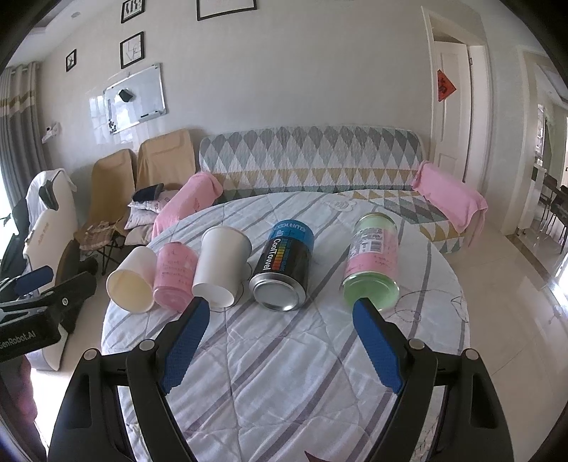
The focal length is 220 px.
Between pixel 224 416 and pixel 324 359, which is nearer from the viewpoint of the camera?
pixel 224 416

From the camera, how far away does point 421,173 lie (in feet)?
4.054

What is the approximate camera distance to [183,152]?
1.298m

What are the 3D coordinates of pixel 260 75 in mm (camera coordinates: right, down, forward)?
(-126, -1093, 1112)

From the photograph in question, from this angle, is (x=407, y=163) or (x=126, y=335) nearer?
(x=126, y=335)

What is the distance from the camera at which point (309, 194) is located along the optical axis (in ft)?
1.625

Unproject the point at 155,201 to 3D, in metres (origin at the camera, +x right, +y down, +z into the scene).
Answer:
(-0.766, -0.257, 1.173)

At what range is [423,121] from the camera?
1.260m

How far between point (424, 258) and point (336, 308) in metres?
0.172

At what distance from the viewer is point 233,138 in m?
1.267

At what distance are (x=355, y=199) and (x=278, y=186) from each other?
91.7 cm

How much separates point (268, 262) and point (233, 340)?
0.306 ft

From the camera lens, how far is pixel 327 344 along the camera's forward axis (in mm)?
202

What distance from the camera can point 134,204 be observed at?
3.795 feet

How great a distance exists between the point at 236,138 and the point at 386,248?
1.299 metres

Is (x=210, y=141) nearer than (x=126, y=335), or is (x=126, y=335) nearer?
(x=126, y=335)

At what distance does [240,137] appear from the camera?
4.157 ft
